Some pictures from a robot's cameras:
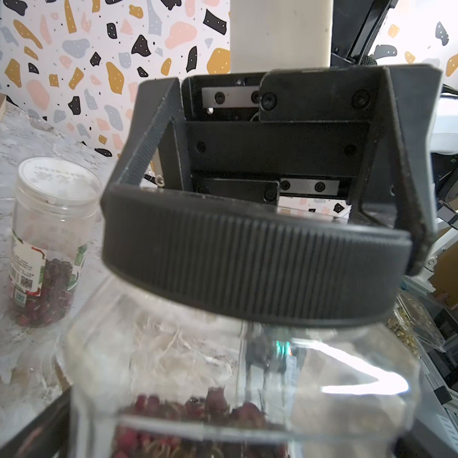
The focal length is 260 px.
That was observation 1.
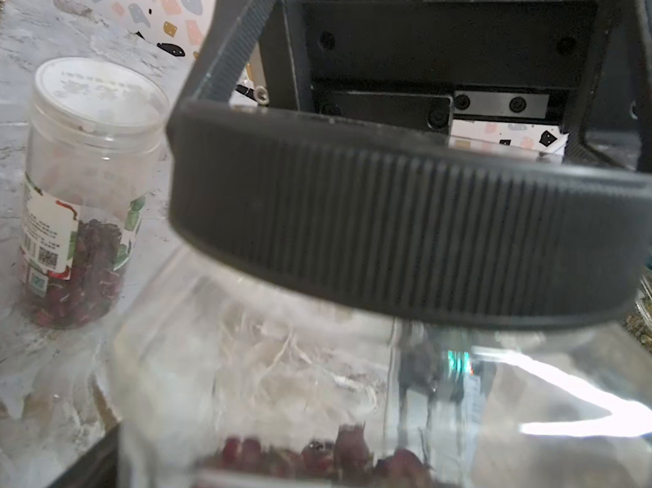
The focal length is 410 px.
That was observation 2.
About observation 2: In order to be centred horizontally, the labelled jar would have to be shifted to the right.
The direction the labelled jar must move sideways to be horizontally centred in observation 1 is right.
